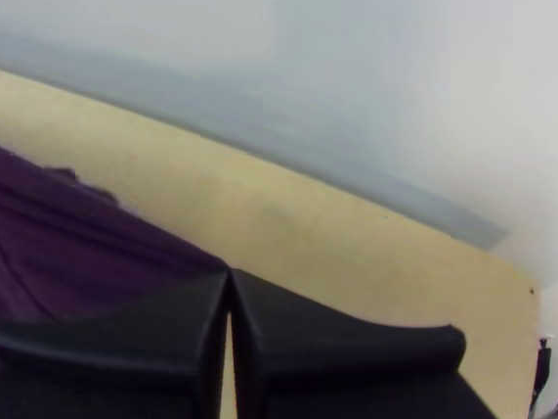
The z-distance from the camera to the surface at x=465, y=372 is 23cm.
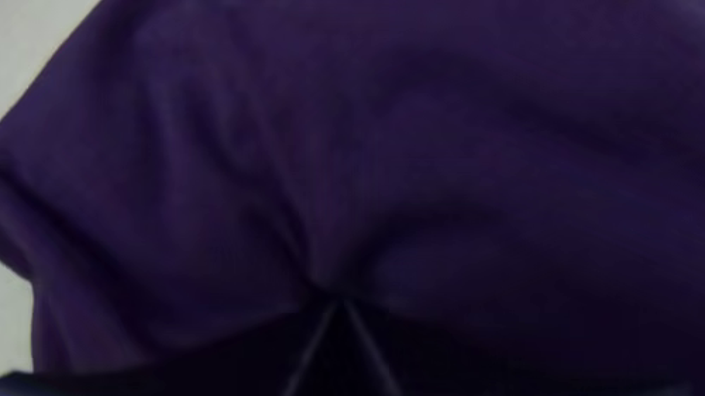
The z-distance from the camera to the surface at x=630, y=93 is 9cm.
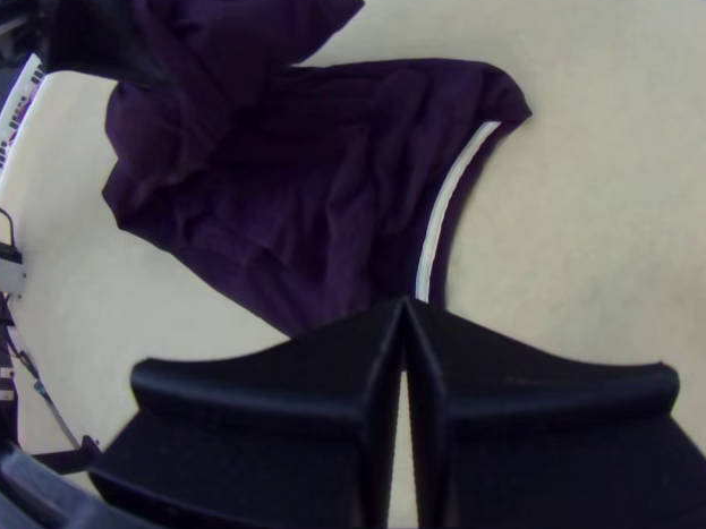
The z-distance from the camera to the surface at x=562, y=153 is 23cm.
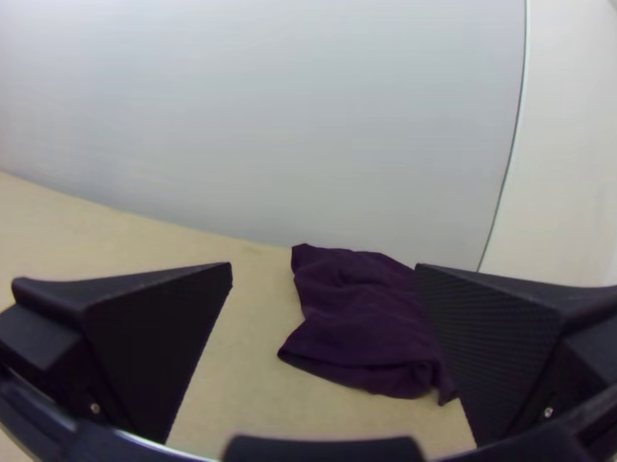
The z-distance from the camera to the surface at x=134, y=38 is 46cm.
